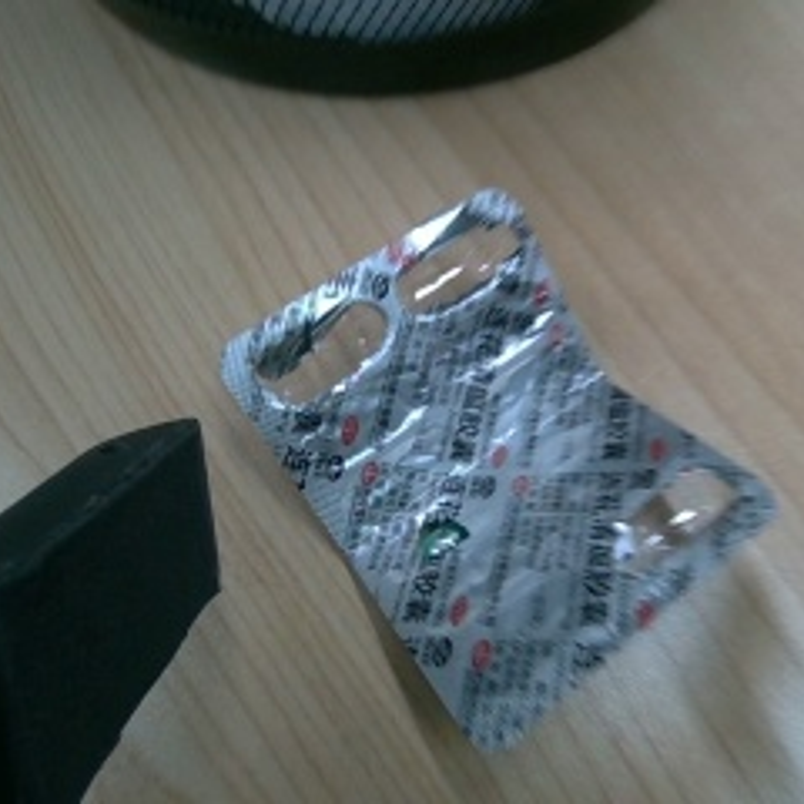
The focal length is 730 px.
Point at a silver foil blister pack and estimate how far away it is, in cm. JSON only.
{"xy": [530, 510], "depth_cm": 12.1}
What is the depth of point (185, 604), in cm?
8.3
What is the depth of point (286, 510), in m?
0.13
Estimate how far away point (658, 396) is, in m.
0.14
